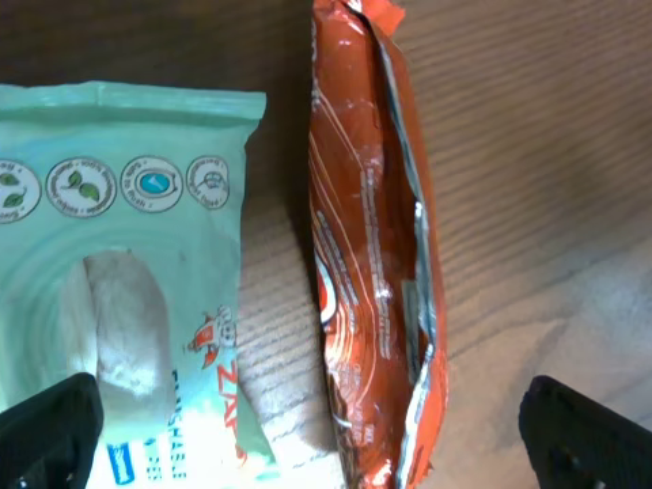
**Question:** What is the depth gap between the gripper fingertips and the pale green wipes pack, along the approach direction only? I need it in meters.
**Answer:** 0.022

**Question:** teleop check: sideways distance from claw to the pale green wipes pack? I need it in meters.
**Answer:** left: 0.049

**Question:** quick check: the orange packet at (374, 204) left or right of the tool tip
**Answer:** right

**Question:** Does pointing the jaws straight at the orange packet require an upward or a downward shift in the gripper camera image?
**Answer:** up

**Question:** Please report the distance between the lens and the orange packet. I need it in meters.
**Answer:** 0.126

